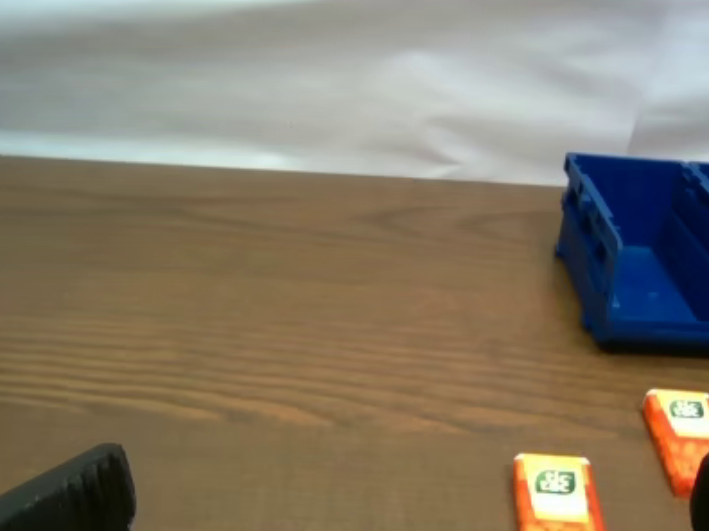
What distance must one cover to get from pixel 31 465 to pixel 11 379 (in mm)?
76

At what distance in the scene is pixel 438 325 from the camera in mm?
404

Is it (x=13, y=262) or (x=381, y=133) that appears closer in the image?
(x=13, y=262)

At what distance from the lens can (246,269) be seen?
468mm

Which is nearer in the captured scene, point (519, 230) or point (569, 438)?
point (569, 438)

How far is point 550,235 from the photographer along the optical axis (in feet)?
1.697

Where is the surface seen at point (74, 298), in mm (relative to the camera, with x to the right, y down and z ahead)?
(-201, 24, 434)

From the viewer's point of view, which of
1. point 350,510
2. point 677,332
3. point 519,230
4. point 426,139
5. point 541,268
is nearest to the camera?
point 350,510

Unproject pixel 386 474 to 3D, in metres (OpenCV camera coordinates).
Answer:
(0.017, 0.108, 0.299)

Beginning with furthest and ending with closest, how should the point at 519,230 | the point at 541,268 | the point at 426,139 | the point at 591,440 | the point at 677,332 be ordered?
the point at 426,139 → the point at 519,230 → the point at 541,268 → the point at 677,332 → the point at 591,440

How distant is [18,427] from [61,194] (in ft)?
1.033

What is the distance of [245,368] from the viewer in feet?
1.212

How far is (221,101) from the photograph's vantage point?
60.9cm

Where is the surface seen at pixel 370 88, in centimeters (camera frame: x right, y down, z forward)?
(1.7, -17.5, 57.9)

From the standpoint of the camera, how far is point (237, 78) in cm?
59.4

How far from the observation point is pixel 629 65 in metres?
0.532

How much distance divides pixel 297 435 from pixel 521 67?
409 mm

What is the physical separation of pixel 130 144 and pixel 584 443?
1.802 feet

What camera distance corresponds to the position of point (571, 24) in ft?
1.707

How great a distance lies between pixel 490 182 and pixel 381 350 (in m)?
0.303

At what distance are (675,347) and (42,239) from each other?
49.9 cm

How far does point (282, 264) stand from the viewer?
0.474m

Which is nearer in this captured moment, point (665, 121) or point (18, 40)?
point (665, 121)
